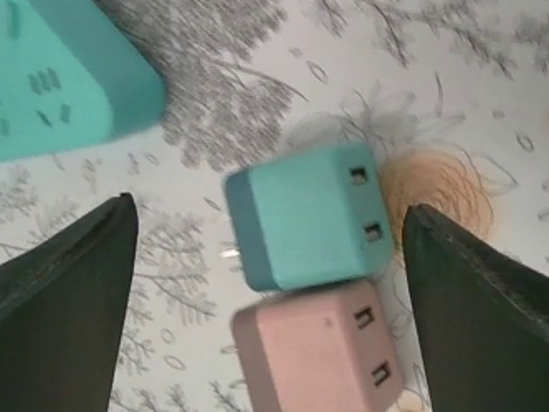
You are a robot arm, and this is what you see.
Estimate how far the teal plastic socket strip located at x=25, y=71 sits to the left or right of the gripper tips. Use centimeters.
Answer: Left by 10.0 cm.
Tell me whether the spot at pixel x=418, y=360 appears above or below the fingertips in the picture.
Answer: Below.
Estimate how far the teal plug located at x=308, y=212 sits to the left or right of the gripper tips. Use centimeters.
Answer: Right by 1.1 cm.
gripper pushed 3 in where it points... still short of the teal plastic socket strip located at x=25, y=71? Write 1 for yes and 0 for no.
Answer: 1
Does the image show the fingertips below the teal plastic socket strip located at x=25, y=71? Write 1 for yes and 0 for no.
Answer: 1.
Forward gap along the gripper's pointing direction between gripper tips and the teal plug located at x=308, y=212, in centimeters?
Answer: 2.8 cm.
